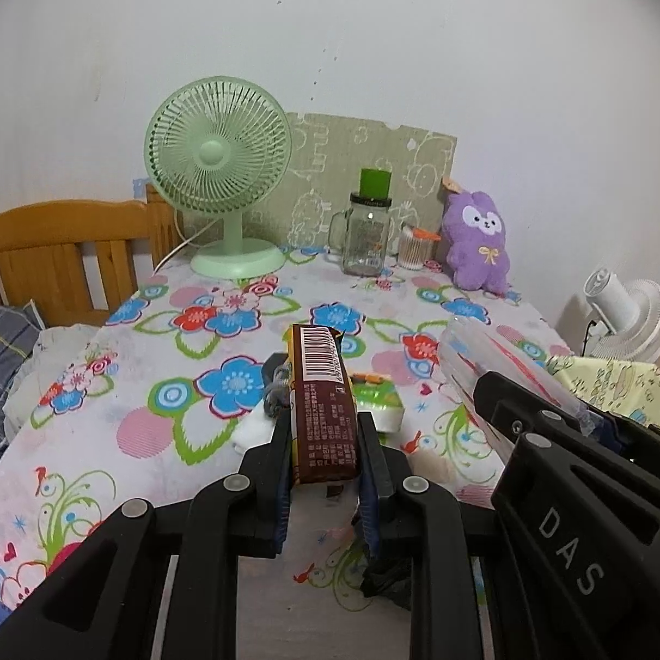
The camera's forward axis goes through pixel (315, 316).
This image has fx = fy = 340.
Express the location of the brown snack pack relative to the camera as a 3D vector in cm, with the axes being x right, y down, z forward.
(0.0, 2.3, 10.8)
